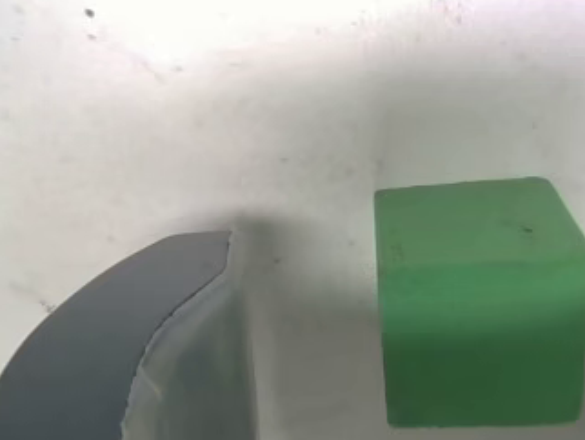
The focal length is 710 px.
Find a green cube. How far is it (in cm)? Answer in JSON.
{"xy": [485, 262], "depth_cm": 13.1}
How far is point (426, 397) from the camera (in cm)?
14.7
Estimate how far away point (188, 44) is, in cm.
15.8
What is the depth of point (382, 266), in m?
0.138
